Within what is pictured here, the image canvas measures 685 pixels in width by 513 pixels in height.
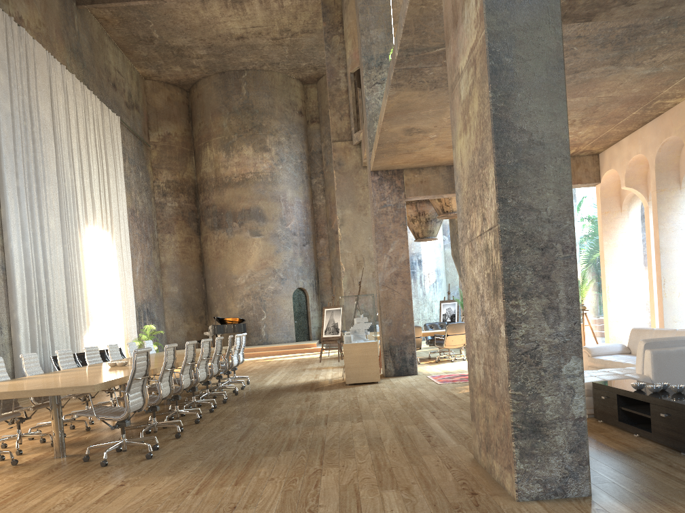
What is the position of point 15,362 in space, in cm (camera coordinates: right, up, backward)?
(-716, -232, -1288)

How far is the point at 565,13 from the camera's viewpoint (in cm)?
465

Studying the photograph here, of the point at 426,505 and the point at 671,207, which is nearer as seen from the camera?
the point at 426,505

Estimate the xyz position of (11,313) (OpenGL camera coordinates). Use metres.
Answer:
(-7.24, -1.25, -13.01)

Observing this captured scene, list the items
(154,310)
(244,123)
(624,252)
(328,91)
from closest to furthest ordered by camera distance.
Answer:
1. (624,252)
2. (328,91)
3. (154,310)
4. (244,123)

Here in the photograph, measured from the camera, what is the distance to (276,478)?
14.0ft

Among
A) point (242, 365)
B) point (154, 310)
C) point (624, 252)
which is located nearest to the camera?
point (624, 252)

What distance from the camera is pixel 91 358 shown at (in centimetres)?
891

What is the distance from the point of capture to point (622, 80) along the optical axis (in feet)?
25.6

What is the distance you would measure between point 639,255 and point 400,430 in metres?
26.9

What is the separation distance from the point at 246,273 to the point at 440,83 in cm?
1820

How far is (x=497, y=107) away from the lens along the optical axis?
3.60 m

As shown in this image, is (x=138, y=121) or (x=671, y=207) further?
(x=138, y=121)

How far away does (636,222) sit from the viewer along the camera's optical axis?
2942cm

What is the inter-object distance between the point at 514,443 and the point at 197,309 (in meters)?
23.5

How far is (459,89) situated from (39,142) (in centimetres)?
1379

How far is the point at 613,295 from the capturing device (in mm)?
11243

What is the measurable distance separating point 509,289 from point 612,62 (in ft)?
16.0

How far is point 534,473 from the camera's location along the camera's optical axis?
133 inches

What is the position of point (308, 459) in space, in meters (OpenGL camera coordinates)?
(-0.28, -1.69, -4.81)

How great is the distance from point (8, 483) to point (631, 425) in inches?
206

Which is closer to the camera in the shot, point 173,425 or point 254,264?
point 173,425

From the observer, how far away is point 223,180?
2524cm
